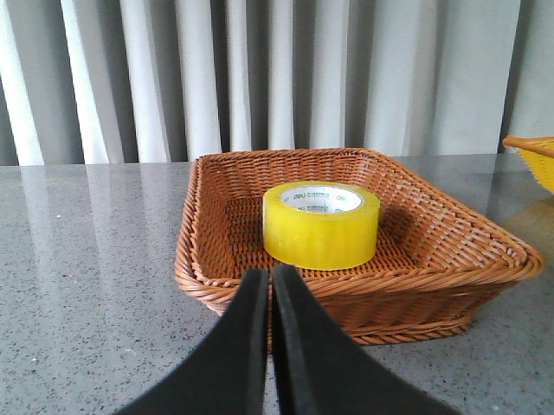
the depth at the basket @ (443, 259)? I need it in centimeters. approximately 36 cm
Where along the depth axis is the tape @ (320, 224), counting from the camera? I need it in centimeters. approximately 36 cm
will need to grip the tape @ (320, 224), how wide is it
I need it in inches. approximately 4 in
